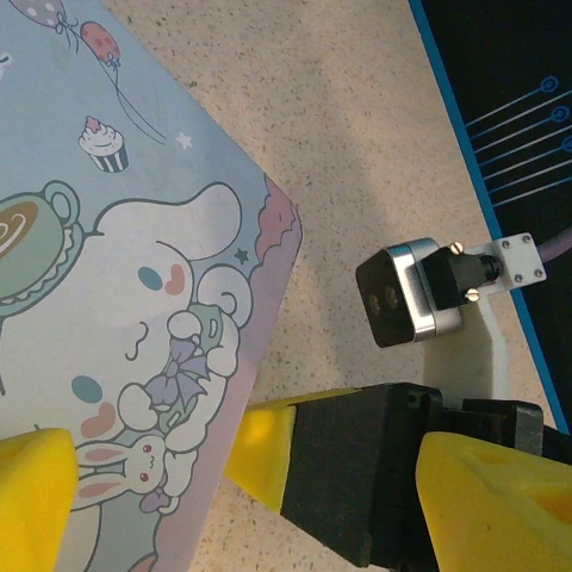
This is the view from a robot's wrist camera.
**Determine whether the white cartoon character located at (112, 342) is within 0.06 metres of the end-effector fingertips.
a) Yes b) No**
a)

